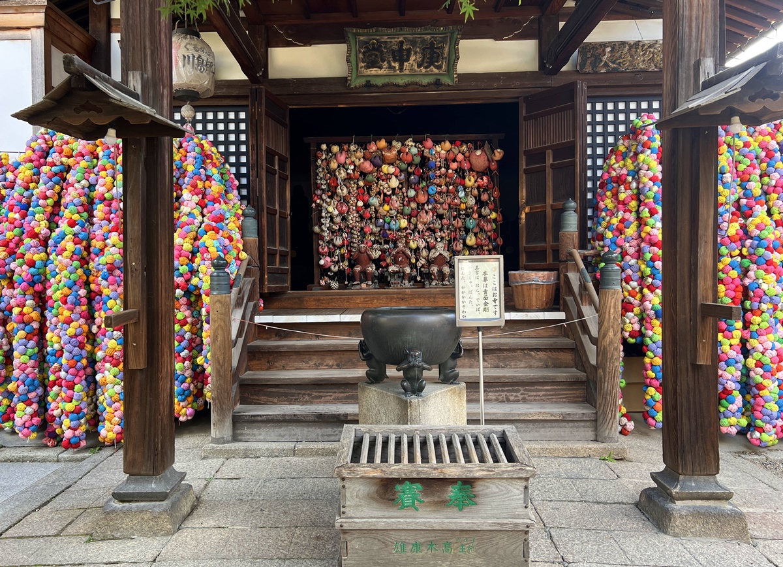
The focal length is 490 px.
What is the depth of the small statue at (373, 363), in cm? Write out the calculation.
Endpoints: (362, 339), (377, 383)
Physical size ≈ 30.2 cm
Size in the image = sqrt((377 - 362)^2 + (383 - 339)^2) = 46 px
Distance = focal length * physical size / size in the image = 490 * 30.2 / 46 = 321.7 cm
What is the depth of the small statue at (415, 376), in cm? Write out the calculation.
Endpoints: (414, 349), (414, 395)
Physical size ≈ 27.0 cm
Size in the image = 395 - 349 = 46 px
Distance = focal length * physical size / size in the image = 490 * 27.0 / 46 = 287.6 cm
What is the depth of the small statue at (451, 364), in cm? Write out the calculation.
Endpoints: (460, 339), (452, 383)
Physical size ≈ 29.5 cm
Size in the image = sqrt((460 - 452)^2 + (383 - 339)^2) = 45 px
Distance = focal length * physical size / size in the image = 490 * 29.5 / 45 = 321.2 cm
